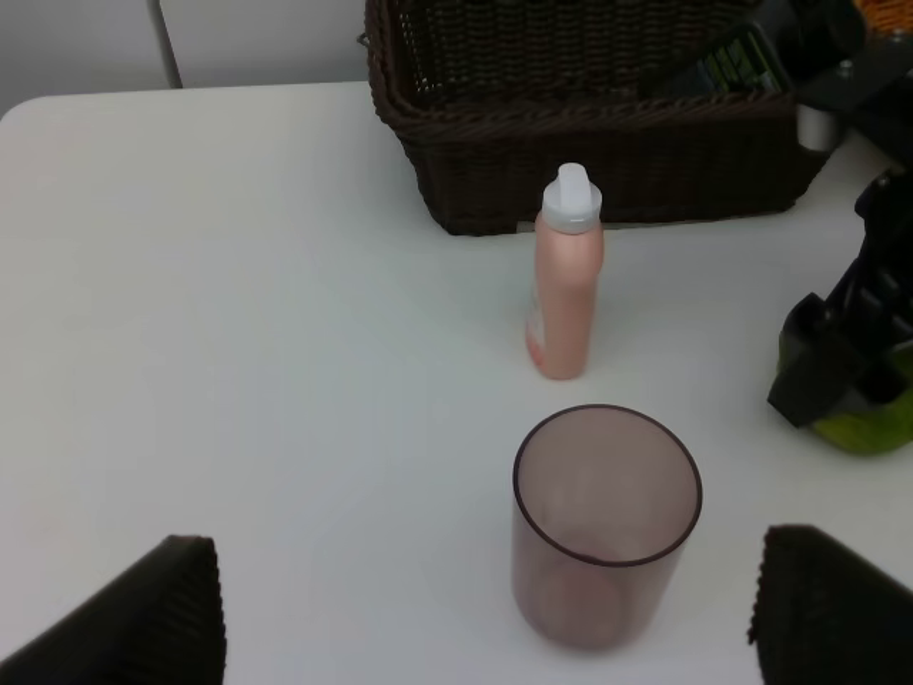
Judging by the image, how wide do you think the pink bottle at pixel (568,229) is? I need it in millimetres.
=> About 31 mm, judging by the image.
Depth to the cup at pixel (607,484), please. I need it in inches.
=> Somewhere near 14.5 in.
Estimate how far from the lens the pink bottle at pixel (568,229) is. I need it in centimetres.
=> Estimated at 40.7 cm.
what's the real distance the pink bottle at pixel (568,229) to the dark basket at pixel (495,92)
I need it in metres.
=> It comes to 0.253 m.
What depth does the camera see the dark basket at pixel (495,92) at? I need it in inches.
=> 24.6 in or so.
